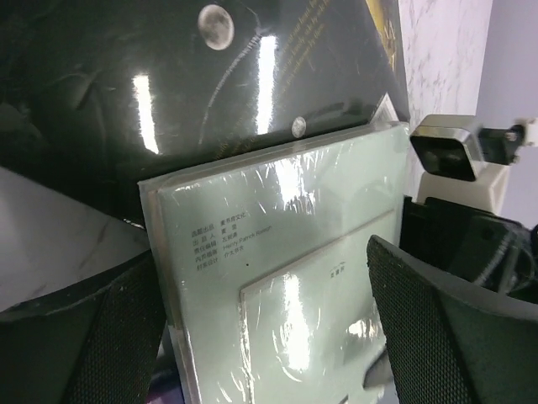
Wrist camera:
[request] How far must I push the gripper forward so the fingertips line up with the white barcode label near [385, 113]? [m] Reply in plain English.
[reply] Moving straight along its axis, the tool tip reaches the level of the white barcode label near [385, 113] after 0.092 metres.
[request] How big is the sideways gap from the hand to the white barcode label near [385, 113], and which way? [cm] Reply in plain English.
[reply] Laterally, the white barcode label near [385, 113] lies away from the gripper tips by 7.1 centimetres to the right.
